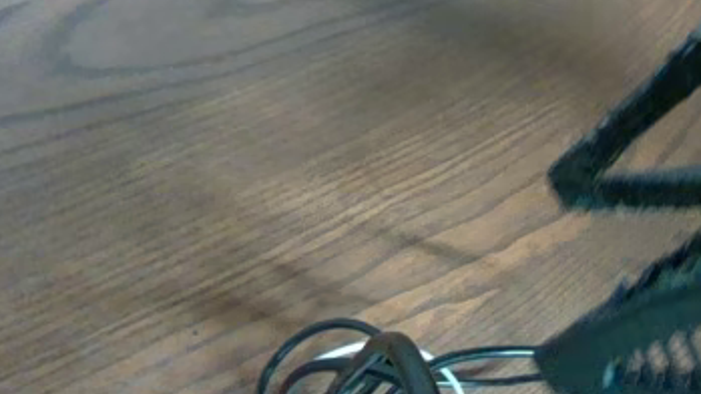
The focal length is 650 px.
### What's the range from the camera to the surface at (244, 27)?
Approximately 43 centimeters.

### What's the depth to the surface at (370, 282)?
Roughly 38 centimeters from the viewpoint.

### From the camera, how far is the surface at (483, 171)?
About 42 centimeters from the camera.

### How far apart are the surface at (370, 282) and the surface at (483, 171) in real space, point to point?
Best guess: 11 centimeters.

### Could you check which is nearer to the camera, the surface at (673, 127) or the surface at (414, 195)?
That's the surface at (414, 195).

